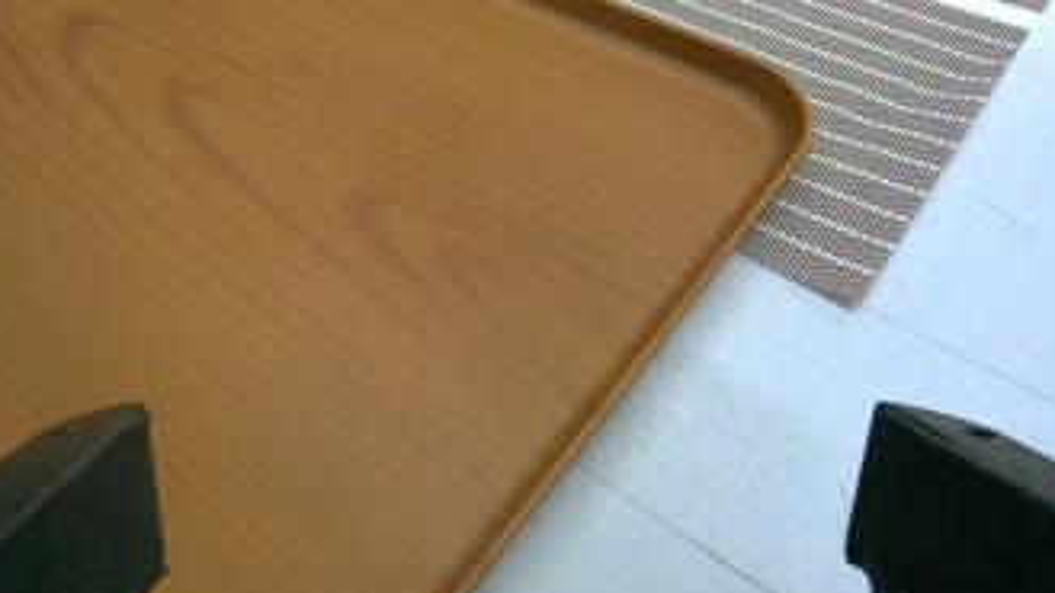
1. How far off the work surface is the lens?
around 0.178 m
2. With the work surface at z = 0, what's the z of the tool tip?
around 0.075 m
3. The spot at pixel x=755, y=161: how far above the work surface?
around 0.000 m
